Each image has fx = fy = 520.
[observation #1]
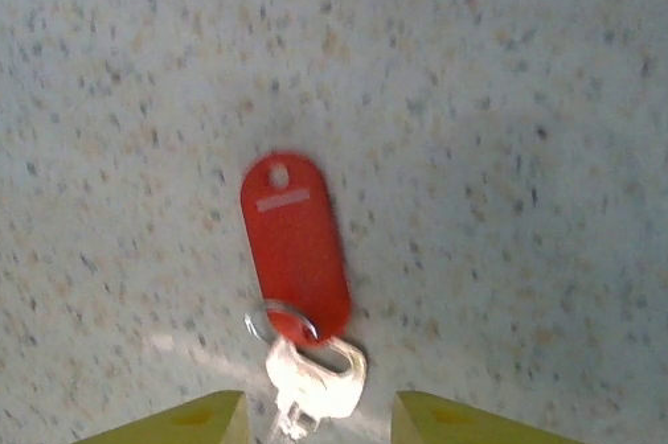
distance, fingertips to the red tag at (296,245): 44 mm.
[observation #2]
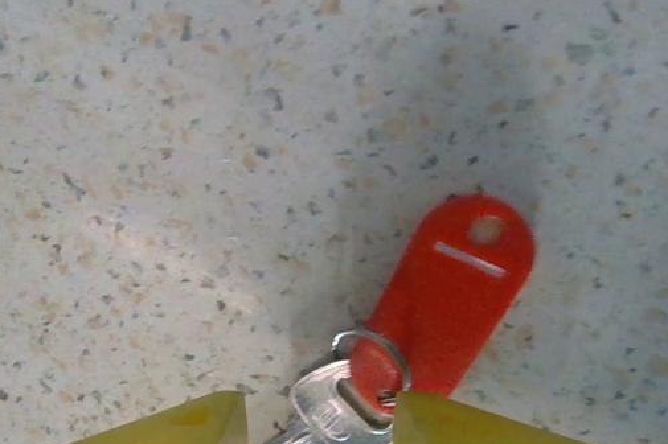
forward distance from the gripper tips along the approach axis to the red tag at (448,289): 11 mm.
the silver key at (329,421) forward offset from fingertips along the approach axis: 14 mm.
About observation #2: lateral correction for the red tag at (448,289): Right.
